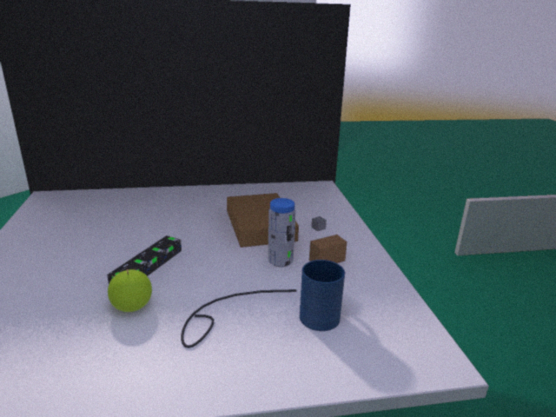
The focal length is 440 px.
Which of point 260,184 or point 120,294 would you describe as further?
point 260,184

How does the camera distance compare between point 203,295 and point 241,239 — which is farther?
point 241,239

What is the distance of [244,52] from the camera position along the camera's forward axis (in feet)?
4.323

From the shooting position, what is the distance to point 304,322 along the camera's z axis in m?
0.837

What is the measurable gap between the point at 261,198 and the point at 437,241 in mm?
1805

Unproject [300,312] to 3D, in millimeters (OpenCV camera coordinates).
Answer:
(43, 200, 849)

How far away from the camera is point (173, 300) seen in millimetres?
900

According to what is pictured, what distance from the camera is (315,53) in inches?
53.26

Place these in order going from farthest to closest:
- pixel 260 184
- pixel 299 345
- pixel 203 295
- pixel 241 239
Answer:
pixel 260 184 → pixel 241 239 → pixel 203 295 → pixel 299 345

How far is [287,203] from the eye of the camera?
97.8 centimetres

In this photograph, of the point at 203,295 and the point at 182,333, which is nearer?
the point at 182,333

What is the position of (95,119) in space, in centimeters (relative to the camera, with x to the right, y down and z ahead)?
(-55.1, -26.8, 132.7)

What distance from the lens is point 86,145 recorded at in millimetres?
1355

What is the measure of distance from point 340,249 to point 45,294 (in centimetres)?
64.1

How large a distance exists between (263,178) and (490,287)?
1495 millimetres

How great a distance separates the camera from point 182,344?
0.779 metres

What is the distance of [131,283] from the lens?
0.829m

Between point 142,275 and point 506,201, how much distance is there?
2.242 meters

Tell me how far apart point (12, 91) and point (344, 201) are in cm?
102.3

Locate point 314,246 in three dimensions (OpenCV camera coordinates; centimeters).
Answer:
(8.5, 8.7, 101.7)

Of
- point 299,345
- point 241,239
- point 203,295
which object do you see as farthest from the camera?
point 241,239

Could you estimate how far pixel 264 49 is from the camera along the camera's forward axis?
132.4 centimetres

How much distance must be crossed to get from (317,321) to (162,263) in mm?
403
